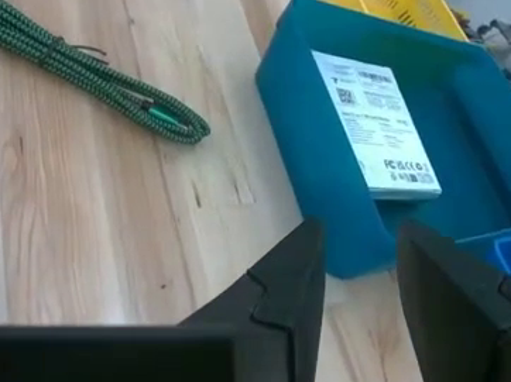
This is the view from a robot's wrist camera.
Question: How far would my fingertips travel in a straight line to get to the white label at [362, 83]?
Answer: ~25.5 cm.

